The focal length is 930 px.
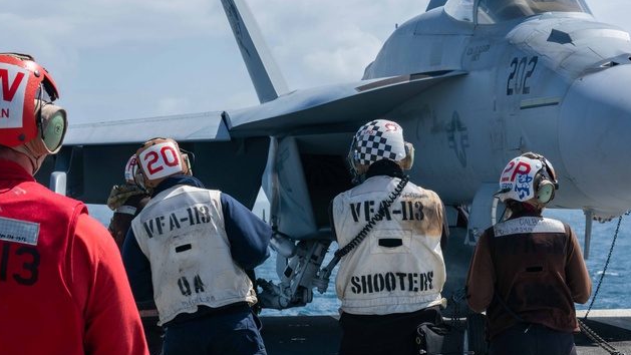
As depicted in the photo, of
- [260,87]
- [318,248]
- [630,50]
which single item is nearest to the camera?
[630,50]

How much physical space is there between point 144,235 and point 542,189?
233cm

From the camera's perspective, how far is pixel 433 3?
541 inches

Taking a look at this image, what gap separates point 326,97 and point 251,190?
15.4 ft

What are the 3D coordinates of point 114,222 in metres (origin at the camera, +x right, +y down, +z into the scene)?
(-1.55, 0.35, 7.30)

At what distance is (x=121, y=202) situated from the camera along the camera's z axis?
24.3 feet

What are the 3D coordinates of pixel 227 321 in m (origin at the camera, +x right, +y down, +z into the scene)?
(-0.48, 0.79, 5.13)

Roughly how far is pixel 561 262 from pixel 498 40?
181 inches

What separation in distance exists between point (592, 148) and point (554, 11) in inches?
97.6

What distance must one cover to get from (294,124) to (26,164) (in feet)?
29.1

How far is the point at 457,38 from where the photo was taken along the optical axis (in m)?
10.2

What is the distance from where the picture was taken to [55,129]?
283 cm

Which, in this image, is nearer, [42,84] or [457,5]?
[42,84]

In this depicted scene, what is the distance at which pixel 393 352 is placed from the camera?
16.7 ft

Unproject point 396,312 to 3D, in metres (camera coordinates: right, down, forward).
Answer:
(0.45, 0.74, 5.12)

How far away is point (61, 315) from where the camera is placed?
2522 mm

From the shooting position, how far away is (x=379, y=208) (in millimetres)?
5208

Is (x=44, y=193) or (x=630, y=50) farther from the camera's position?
(x=630, y=50)

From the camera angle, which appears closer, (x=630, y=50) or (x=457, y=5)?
(x=630, y=50)

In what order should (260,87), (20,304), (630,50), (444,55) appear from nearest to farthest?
(20,304) → (630,50) → (444,55) → (260,87)

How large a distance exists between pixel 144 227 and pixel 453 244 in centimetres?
635

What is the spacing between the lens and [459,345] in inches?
200

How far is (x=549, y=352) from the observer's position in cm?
513
